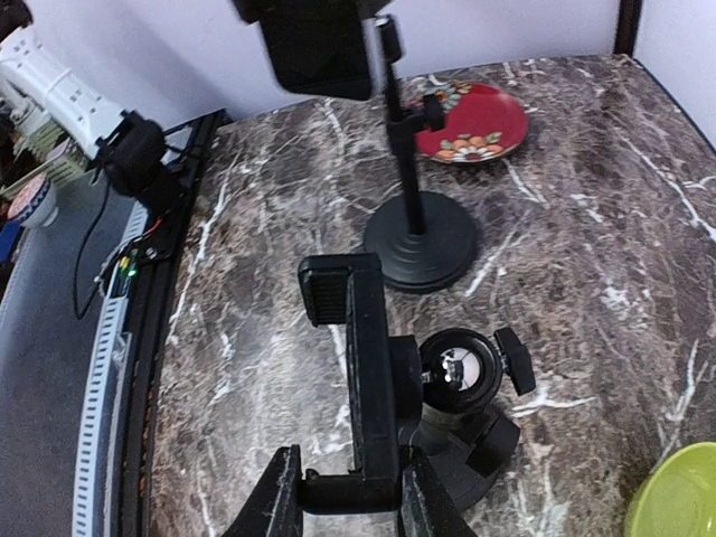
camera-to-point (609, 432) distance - 236 mm
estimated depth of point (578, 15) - 447 mm
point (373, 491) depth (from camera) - 70 mm
